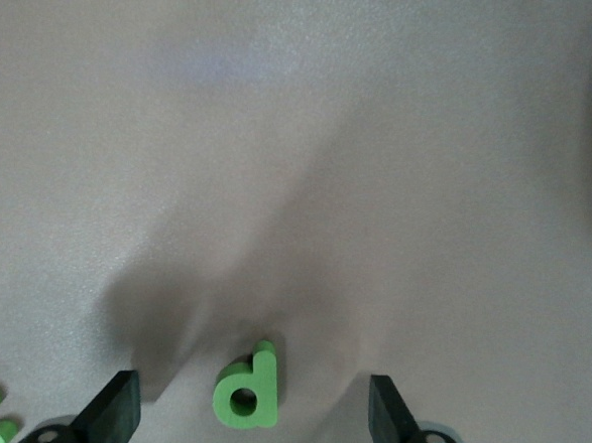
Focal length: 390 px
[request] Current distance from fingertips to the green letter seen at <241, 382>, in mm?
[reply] ~25 millimeters
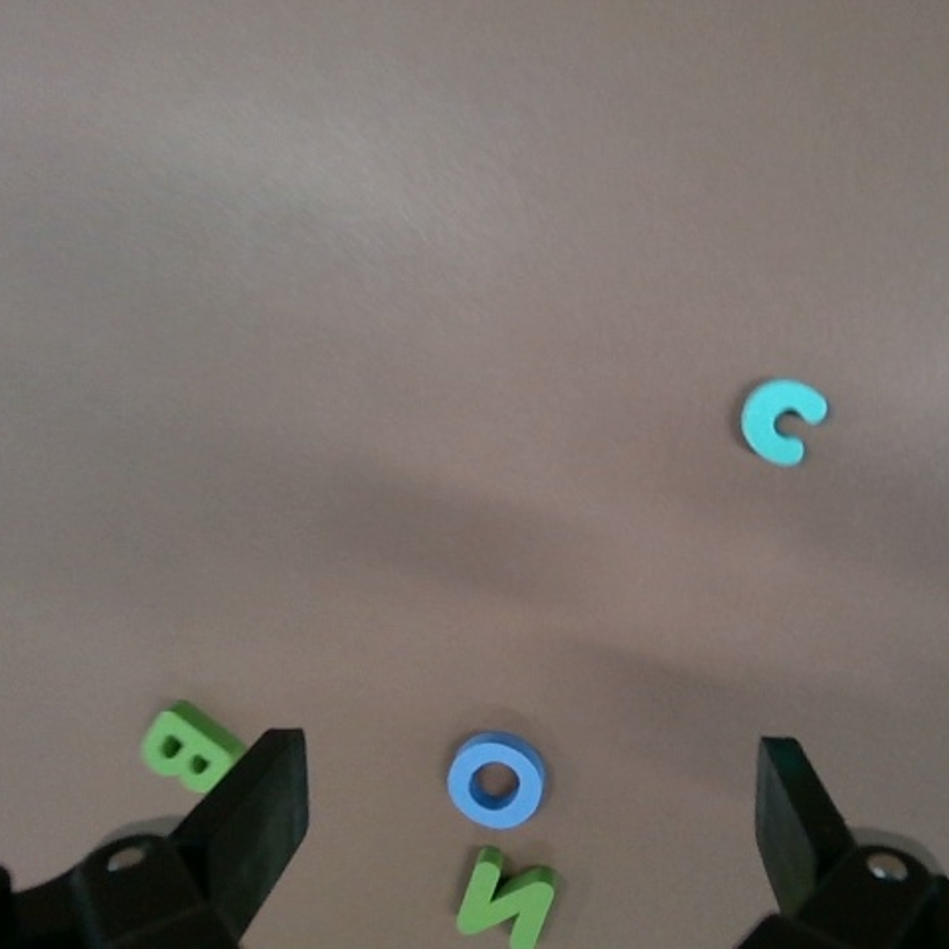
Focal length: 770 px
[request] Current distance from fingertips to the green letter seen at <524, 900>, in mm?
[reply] ~136 millimeters
